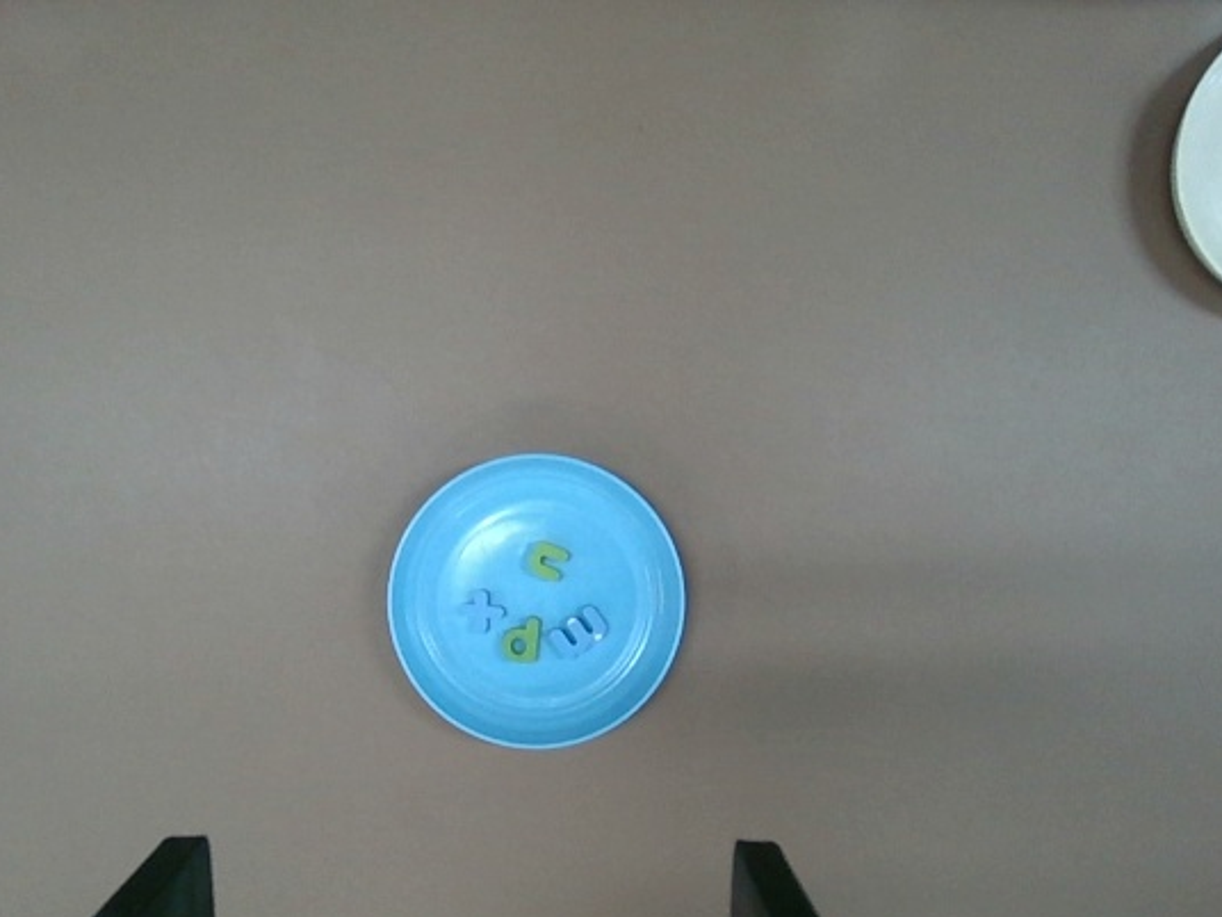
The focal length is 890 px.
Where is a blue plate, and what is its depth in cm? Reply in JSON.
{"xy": [470, 532], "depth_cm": 61.1}
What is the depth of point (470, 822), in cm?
63.3
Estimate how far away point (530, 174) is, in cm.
60.1
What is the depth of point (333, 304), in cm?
60.7
